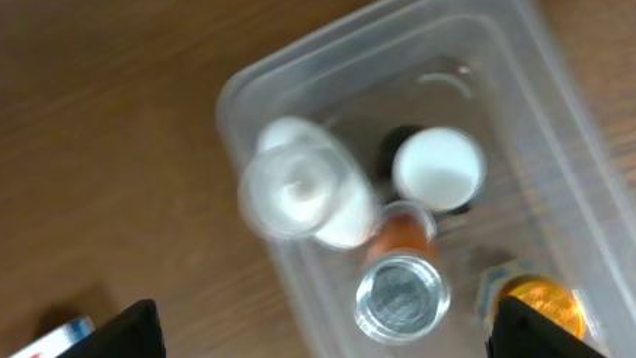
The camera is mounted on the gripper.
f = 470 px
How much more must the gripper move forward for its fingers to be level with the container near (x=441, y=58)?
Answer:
21.0 centimetres from the fingertips.
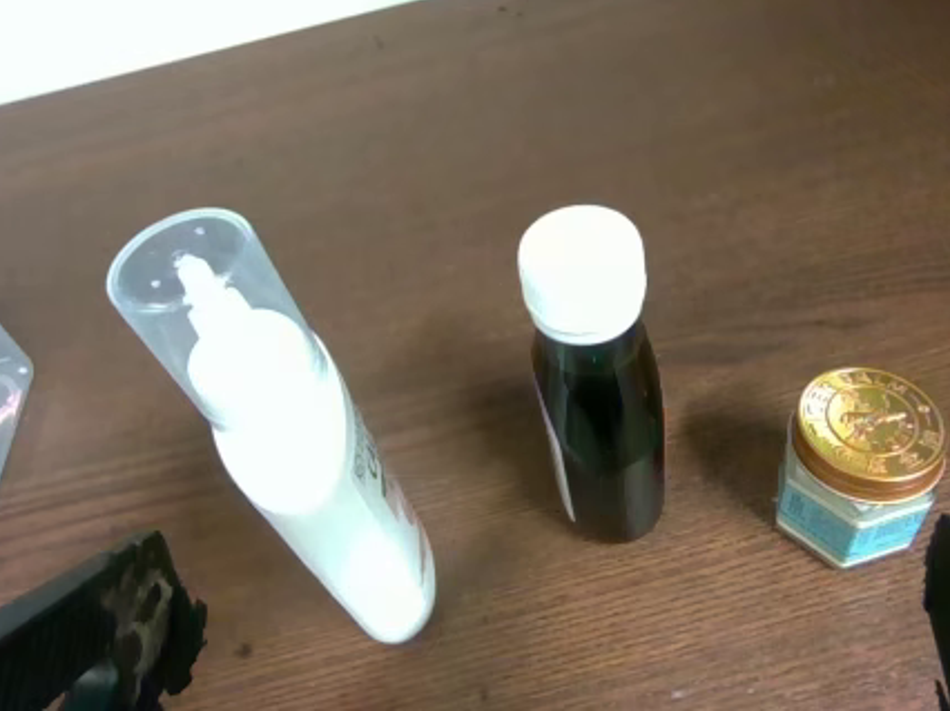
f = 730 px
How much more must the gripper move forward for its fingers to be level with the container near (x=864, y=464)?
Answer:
8.3 centimetres from the fingertips.
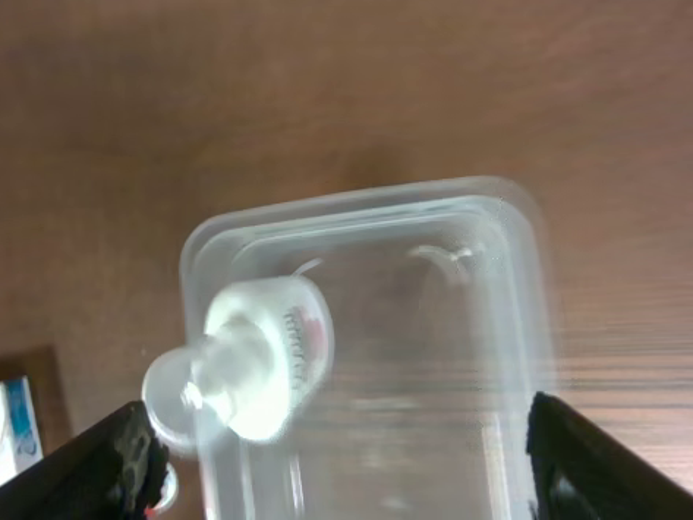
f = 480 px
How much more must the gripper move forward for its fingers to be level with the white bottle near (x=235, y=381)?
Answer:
5.3 centimetres from the fingertips.
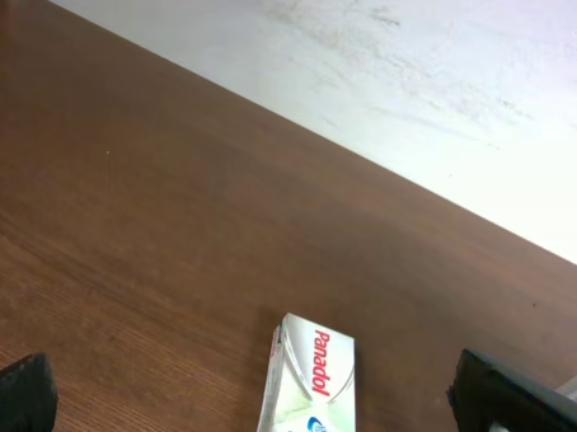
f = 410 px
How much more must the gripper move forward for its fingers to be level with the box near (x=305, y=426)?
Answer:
8.2 centimetres from the fingertips.
